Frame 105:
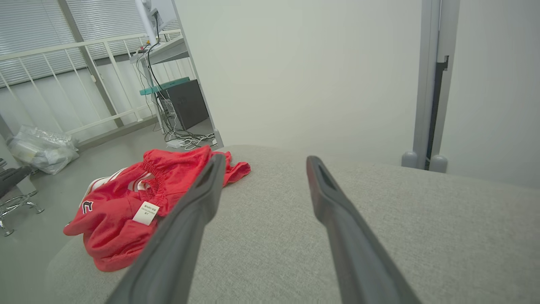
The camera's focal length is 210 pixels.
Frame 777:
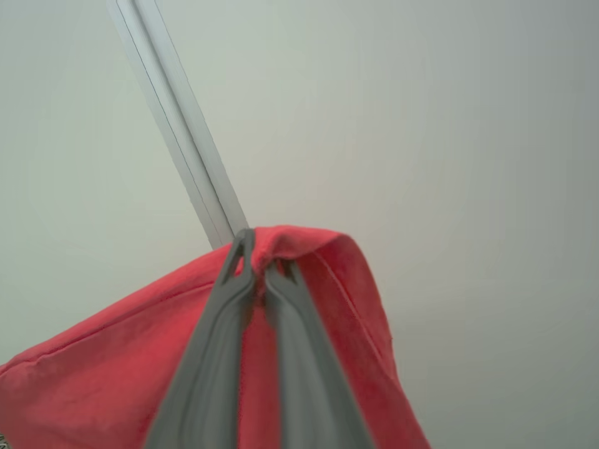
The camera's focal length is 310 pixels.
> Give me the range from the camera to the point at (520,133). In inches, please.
12.3 inches
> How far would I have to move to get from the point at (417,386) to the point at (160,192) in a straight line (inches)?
17.1 inches
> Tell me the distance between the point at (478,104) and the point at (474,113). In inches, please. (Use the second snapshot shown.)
0.4 inches
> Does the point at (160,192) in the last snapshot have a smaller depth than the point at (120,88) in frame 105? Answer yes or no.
Yes
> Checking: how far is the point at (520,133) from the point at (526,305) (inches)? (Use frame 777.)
7.2 inches
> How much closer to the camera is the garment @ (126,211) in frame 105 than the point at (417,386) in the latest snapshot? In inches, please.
4.1 inches
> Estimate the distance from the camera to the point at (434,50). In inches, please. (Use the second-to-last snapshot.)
18.4 inches
